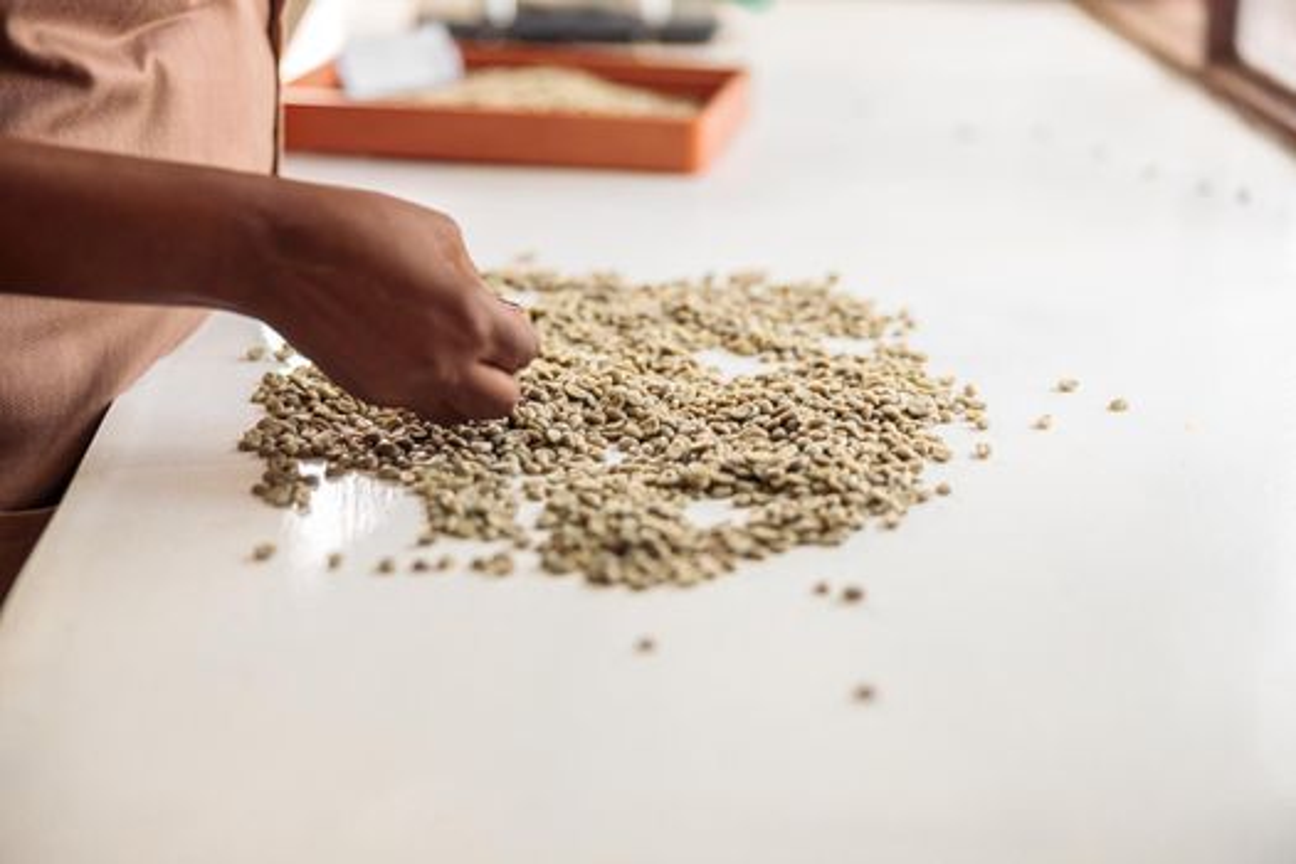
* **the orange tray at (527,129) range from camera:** 1.75 m
